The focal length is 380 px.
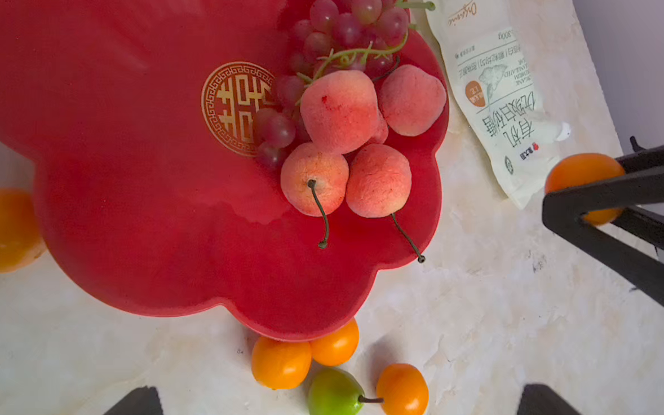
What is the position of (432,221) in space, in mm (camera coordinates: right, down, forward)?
(64, 8, 240)

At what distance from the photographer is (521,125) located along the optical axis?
37.8 cm

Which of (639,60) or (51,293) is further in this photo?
(639,60)

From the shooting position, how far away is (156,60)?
0.22 meters

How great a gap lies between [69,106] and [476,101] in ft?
1.03

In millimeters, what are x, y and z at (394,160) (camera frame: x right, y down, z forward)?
(37, -26, 223)

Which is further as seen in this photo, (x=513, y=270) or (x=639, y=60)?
(x=639, y=60)

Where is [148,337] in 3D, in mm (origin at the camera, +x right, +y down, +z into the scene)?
(-93, 62, 197)

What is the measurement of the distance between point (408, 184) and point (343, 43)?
8.8 cm

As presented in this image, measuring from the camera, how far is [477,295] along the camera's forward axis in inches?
12.68

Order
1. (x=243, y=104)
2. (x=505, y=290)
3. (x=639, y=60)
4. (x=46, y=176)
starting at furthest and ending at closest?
(x=639, y=60), (x=505, y=290), (x=243, y=104), (x=46, y=176)

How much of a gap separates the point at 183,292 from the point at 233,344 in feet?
0.22

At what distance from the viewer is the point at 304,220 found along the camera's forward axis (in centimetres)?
24.3

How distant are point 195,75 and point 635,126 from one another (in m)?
0.62

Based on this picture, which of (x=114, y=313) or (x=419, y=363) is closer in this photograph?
(x=114, y=313)

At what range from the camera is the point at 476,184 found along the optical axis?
13.53 inches

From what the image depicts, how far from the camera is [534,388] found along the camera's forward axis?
3.57 inches

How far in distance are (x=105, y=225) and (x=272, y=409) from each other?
0.13 m

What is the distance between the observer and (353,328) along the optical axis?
227mm

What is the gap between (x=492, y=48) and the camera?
366mm

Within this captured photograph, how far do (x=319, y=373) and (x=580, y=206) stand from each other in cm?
16.2

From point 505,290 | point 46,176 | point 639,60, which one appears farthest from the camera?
point 639,60

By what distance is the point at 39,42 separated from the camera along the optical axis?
0.525ft
